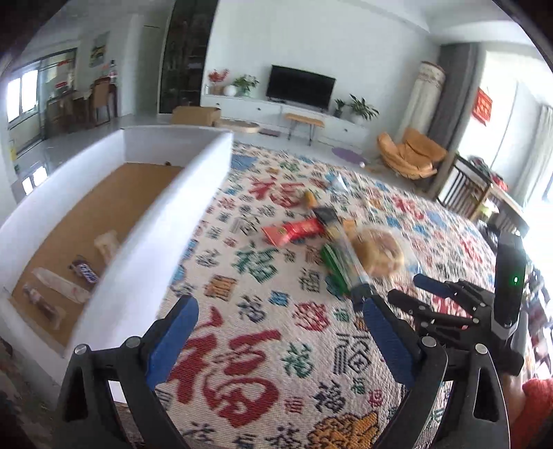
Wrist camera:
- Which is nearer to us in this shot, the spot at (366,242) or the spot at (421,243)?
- the spot at (366,242)
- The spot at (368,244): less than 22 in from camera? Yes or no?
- yes
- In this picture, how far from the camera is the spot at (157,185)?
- approximately 15.0 in
